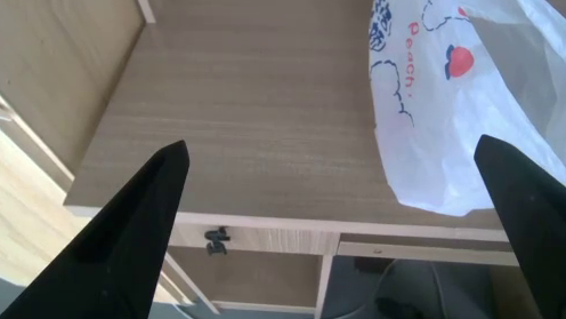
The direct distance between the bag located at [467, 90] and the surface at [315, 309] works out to 780 mm.
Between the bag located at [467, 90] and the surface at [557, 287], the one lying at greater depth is the bag located at [467, 90].
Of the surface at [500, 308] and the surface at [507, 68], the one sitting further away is the surface at [500, 308].
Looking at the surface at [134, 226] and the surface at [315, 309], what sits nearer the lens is the surface at [134, 226].
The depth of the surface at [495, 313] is 1002 mm.
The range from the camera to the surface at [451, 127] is 329 mm.
